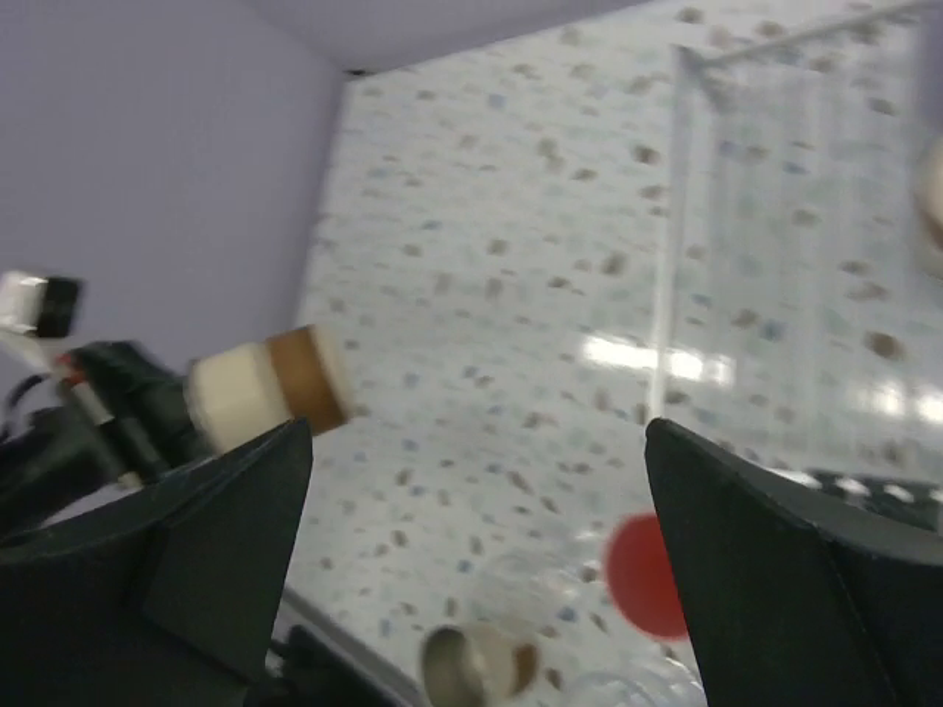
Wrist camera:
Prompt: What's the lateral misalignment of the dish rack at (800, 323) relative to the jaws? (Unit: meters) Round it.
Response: 0.23 m to the right.

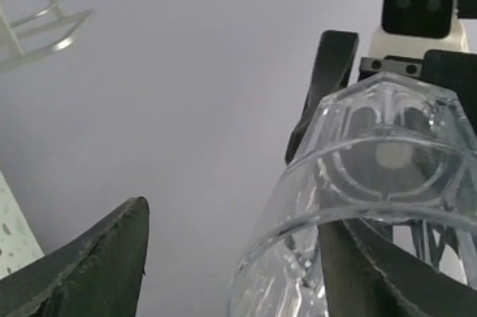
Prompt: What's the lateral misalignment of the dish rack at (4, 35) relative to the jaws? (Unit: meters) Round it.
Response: 0.21 m to the left.

